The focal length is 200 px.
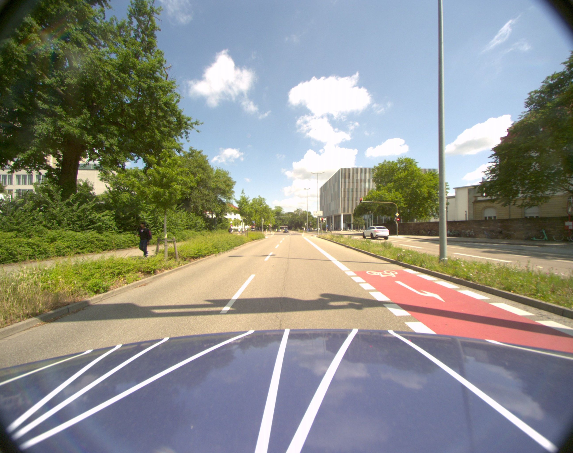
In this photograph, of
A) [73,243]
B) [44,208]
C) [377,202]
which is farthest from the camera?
[377,202]

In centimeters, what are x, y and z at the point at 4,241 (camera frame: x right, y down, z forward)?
(-1088, 48, 772)

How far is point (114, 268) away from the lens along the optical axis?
5766 millimetres

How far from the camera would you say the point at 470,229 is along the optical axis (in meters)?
26.2

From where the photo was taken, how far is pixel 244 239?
1881 centimetres

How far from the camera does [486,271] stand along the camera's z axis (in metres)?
5.68

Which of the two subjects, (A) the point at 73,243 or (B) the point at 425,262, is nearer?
(B) the point at 425,262

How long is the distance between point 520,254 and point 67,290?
21014mm

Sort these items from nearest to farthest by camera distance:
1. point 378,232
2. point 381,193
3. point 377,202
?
point 378,232, point 377,202, point 381,193

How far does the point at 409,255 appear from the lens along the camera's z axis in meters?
8.53

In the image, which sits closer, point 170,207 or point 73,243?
point 170,207

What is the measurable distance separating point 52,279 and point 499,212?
5245cm

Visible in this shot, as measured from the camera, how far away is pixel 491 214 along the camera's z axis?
36.2 m

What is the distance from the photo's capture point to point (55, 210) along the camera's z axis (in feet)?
38.2

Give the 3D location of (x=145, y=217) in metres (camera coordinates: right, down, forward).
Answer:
(-9.98, -0.82, 14.14)

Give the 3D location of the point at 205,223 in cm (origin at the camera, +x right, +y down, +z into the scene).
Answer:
(-1076, -74, 2627)

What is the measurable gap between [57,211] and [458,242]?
32.5 metres

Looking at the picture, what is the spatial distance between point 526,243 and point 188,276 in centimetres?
2750

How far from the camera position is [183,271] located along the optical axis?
7.93m

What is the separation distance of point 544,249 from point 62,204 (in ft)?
108

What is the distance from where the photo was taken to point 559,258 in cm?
1120

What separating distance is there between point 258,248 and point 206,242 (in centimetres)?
476

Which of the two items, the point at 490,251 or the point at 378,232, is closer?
the point at 490,251
